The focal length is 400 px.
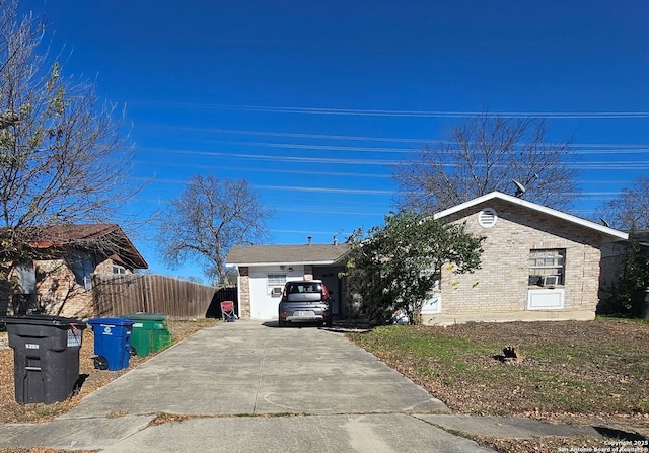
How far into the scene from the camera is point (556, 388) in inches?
224

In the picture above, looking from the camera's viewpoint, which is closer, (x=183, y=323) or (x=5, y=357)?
(x=5, y=357)

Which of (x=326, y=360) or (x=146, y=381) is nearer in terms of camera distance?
(x=146, y=381)

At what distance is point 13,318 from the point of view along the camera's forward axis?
4988 mm

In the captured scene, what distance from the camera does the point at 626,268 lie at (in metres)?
15.9

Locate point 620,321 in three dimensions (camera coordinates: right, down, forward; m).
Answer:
(9.98, 3.22, 13.35)

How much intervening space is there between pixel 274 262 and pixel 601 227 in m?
12.5

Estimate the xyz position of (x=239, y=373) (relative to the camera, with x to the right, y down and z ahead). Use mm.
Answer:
(-1450, 2517, 6770)

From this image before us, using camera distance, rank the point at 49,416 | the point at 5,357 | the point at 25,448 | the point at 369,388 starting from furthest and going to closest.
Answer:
the point at 5,357 → the point at 369,388 → the point at 49,416 → the point at 25,448

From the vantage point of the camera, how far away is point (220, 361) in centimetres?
784

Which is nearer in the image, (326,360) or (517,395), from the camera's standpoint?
(517,395)

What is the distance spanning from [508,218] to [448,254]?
3826 mm

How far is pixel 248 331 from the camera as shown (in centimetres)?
1266

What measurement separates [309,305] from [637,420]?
954cm

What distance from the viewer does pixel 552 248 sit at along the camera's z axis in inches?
553

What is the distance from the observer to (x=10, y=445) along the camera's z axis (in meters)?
3.81

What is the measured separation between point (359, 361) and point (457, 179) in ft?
72.8

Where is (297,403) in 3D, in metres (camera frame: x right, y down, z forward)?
(-0.34, 2.27, 5.07)

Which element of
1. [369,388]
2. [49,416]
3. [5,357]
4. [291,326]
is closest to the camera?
[49,416]

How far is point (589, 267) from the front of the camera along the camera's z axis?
46.1 feet

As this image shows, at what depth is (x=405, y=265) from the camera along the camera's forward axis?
12.1m

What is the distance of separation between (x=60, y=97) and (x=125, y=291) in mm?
7924

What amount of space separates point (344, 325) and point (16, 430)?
1090 cm
